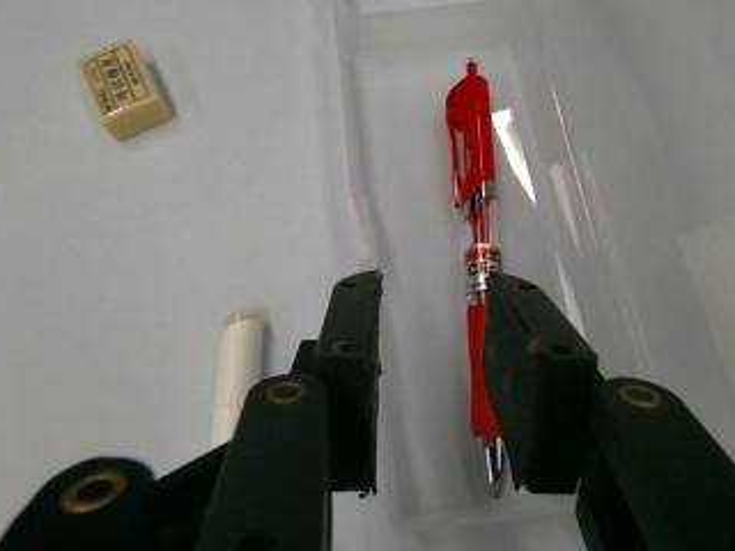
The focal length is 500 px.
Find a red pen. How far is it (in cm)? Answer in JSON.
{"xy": [469, 99], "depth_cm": 17.7}
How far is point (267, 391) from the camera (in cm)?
7.0
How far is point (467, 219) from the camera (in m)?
0.167
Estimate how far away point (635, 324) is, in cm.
15.9
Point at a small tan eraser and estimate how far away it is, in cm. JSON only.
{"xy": [127, 99], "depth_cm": 18.1}
